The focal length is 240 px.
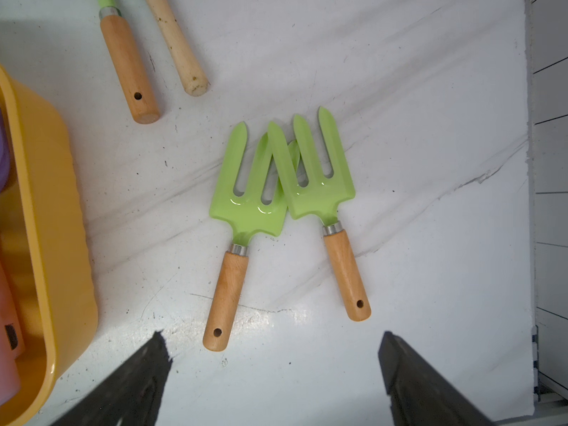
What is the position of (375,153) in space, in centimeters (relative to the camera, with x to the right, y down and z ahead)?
(9.3, -5.7, 24.5)

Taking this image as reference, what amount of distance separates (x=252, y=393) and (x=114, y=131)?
0.266m

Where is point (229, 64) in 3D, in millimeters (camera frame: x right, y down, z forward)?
(-52, -130, 224)

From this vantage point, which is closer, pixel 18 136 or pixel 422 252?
pixel 18 136

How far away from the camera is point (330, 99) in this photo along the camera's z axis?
0.238 meters

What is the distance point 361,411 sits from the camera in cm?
24.9

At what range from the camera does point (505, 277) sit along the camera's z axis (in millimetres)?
267

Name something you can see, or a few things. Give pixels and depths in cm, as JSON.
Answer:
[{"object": "shallow yellow-orange plastic storage box", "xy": [52, 206], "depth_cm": 15.9}, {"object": "white marbled worktop", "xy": [424, 185], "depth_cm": 25.3}]

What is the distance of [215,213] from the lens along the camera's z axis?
8.69 inches

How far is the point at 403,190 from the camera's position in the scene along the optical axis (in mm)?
250

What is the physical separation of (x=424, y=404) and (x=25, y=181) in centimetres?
21.8

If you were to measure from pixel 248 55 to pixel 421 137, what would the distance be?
190mm

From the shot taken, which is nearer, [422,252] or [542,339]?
[422,252]

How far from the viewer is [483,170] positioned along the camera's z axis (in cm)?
26.1

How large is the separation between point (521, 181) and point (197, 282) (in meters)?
0.358

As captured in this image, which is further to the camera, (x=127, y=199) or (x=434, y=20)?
(x=434, y=20)

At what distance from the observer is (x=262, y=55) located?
0.748 ft

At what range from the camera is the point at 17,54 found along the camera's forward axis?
20.2 cm
